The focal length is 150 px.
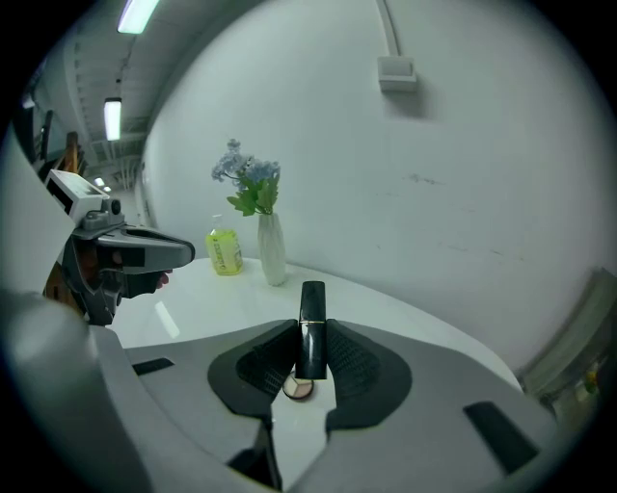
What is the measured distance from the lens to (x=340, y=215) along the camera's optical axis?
16.11 inches

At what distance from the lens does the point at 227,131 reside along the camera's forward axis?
0.476 m

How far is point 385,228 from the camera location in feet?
1.201

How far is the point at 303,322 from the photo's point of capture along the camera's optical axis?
114 millimetres

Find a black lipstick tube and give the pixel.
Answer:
(311, 327)

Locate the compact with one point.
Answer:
(299, 387)

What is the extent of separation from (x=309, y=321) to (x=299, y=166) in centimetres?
43.4

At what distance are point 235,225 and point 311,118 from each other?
1.792 ft

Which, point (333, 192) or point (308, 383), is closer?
point (308, 383)

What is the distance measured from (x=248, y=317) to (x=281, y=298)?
0.100m

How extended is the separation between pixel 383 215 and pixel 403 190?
81 millimetres

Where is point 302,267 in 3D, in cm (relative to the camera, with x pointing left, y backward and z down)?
(4.2, -53.5, 5.9)

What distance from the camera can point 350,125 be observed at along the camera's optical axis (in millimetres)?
303

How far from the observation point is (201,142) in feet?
1.876

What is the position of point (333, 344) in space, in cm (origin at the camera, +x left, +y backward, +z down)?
(-1.4, -9.6, 6.8)

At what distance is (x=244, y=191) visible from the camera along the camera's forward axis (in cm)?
29.9

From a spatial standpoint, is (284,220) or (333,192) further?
(284,220)

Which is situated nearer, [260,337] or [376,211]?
[260,337]

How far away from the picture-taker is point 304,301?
125 mm
